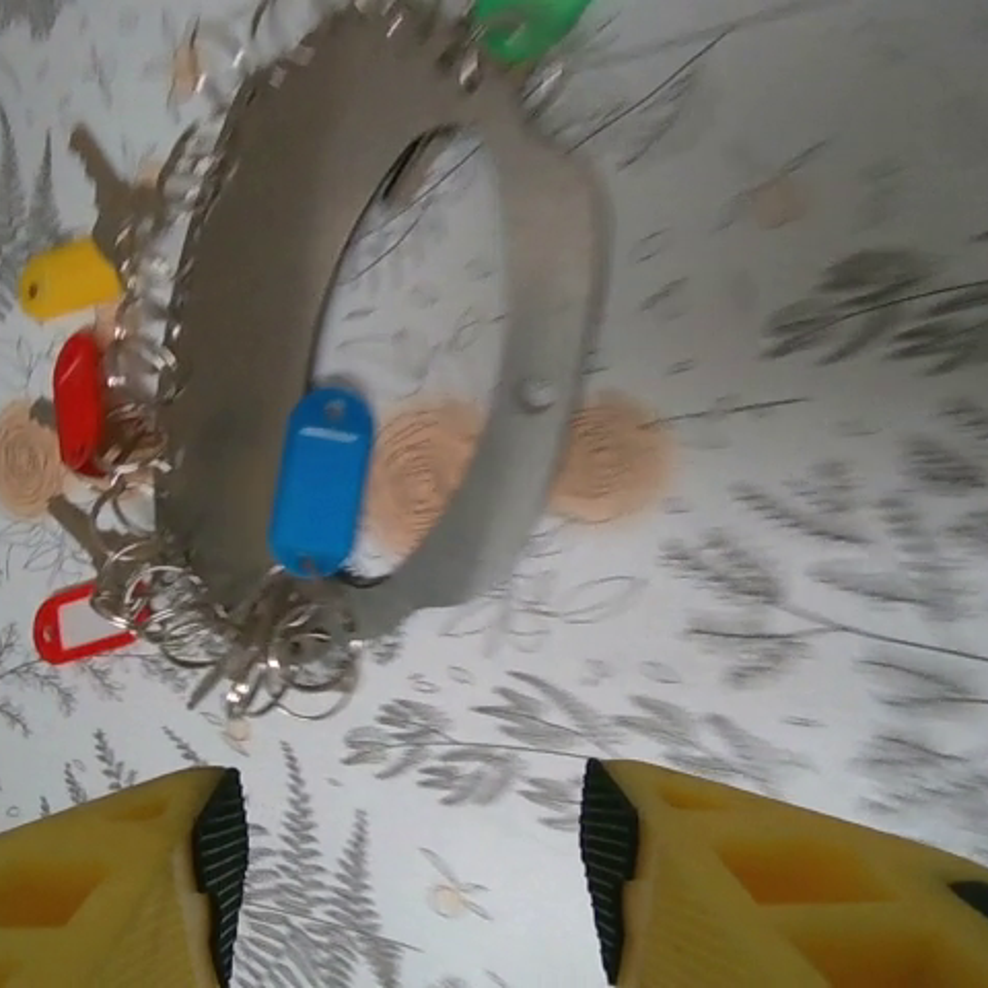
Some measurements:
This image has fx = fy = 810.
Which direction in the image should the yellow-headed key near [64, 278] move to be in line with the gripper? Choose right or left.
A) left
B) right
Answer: B
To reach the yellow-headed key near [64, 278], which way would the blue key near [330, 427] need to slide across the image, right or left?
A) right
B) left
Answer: B
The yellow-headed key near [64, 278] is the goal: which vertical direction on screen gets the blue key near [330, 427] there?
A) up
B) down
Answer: A
